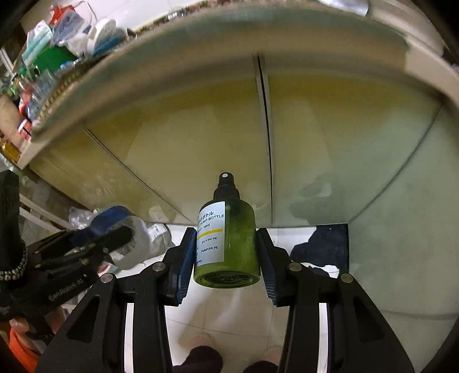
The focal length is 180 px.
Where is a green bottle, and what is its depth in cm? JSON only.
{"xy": [227, 263], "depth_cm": 8.4}
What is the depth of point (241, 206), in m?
0.106
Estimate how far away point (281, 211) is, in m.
0.509
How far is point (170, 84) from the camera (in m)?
0.173
